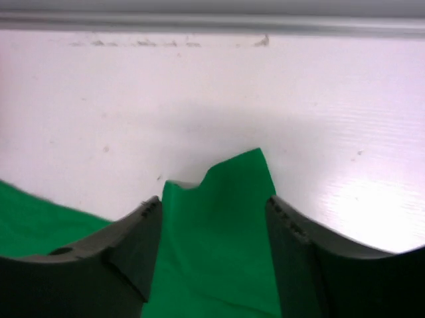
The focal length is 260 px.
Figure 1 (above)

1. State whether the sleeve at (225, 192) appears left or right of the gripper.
Going by the photo, right.
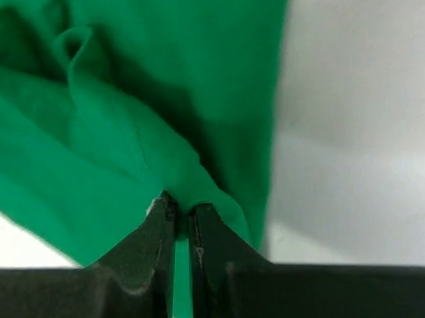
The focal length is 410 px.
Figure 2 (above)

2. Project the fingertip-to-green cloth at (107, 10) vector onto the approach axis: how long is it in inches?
Around 2.8 inches to go.
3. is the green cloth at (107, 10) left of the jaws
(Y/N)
Y
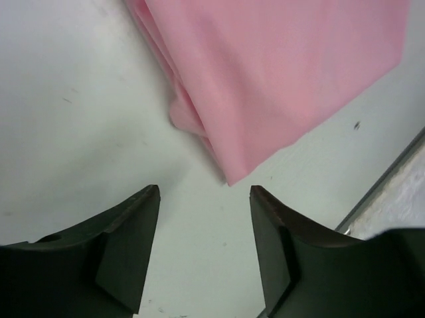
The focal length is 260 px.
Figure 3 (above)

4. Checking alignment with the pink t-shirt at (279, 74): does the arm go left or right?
My answer: right.
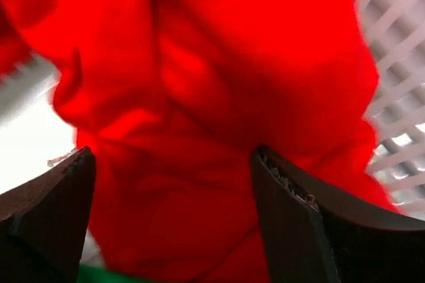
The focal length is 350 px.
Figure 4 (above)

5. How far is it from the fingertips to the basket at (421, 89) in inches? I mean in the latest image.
3.9 inches from the fingertips.
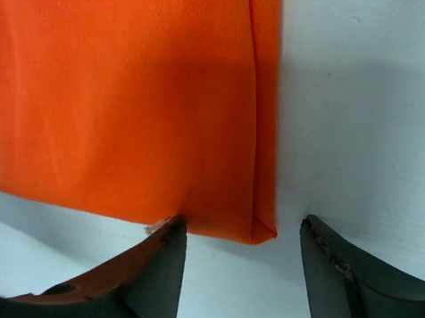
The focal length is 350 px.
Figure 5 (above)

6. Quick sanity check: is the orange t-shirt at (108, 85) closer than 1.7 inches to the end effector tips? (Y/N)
N
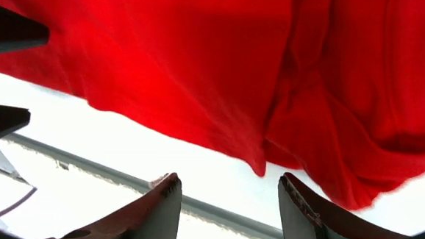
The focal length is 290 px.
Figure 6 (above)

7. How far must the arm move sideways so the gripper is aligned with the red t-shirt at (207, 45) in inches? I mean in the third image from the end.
Close to 0.4 inches to the right.
